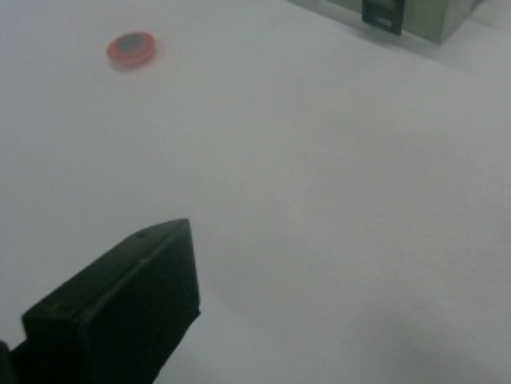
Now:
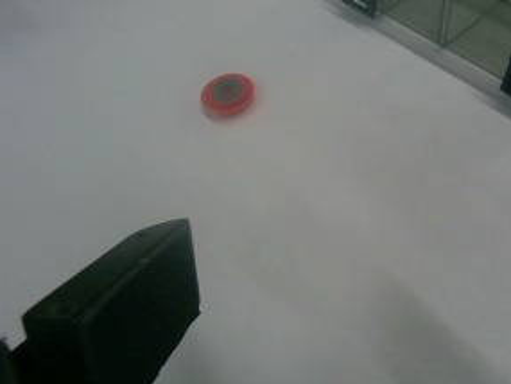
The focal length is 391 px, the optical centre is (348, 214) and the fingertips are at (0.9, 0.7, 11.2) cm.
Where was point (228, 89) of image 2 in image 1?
[132, 45]
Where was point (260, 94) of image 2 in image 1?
[161, 45]
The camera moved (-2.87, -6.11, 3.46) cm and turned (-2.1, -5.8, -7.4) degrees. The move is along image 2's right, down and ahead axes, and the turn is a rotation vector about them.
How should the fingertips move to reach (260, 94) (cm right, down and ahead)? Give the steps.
Match in image 1: (161, 45)
Lens distortion: small
With the camera's turn undone = (161, 45) rotated by (2.1, 5.8, 7.4) degrees = (228, 15)
Shift in y = 15 - 94 = -79 px
Pixels from centre = 15 - 214 = -199 px
Depth = (focal length · move down - pixels from centre · move ahead) / shift = (391 · (-6.11) - (-199) · 3.46) / (-79) = (-2389.01 - (-688.54)) / (-79) = -1700.47 / (-79) = 21.5 cm
Right of the camera = (x - centre x) · depth / focal length = (260 - 348) · 21.5 / 391 = -4.8 cm
Down from the camera = (y - centre y) · depth / focal length = (94 - 214) · 21.5 / 391 = -6.6 cm
From the fingertips = (right, down, depth) - fingertips = (-4.8, -6.6, 21.5) - (0.9, 0.7, 11.2) = (-5.7, -7.3, 10.3) cm
Is that point where the fingertips would close? no
